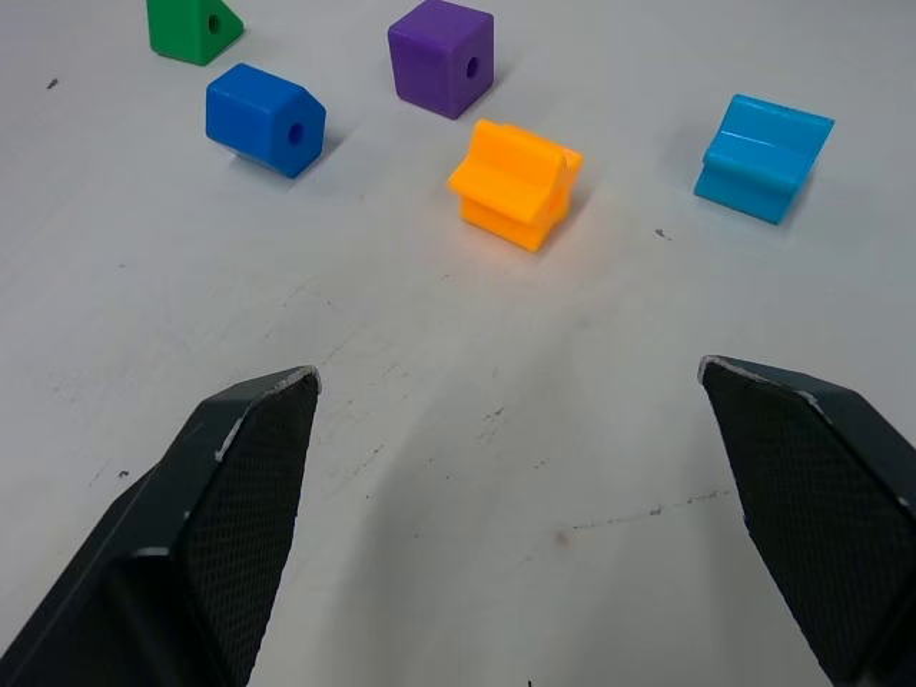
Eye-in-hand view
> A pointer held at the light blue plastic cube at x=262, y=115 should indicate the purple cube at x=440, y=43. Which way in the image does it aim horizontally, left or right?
Right
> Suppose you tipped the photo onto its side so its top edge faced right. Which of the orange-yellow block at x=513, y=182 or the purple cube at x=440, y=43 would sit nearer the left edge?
The orange-yellow block
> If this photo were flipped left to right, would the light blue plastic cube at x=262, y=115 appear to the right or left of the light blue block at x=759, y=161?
Right
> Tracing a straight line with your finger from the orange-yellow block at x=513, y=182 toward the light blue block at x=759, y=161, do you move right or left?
Right
